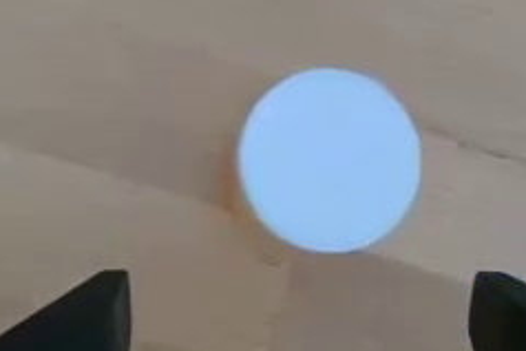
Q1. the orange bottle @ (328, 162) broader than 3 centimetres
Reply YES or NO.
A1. YES

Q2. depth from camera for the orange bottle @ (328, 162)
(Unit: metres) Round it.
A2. 0.17 metres

